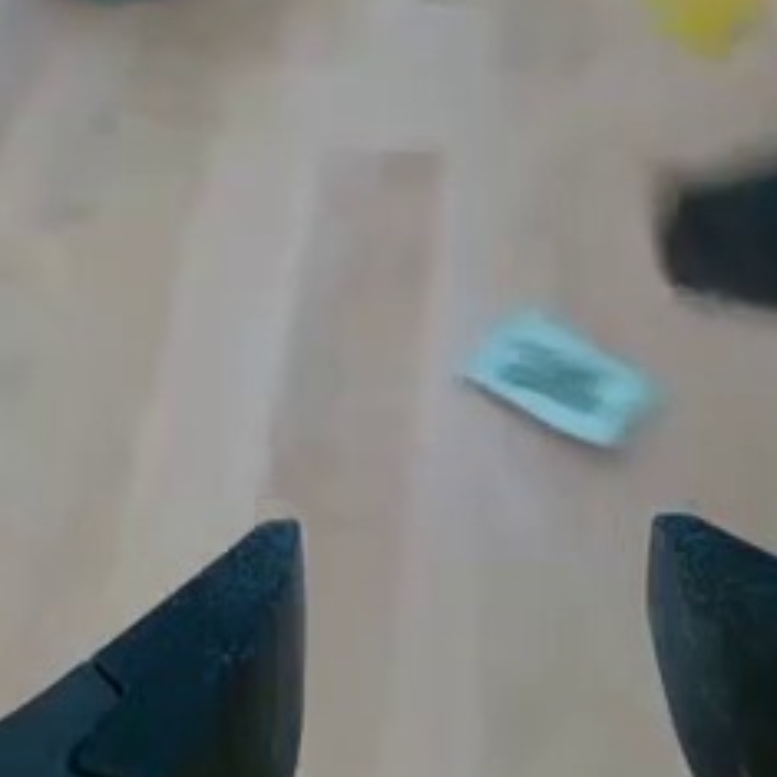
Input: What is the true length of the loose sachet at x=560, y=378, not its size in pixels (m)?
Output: 0.059 m
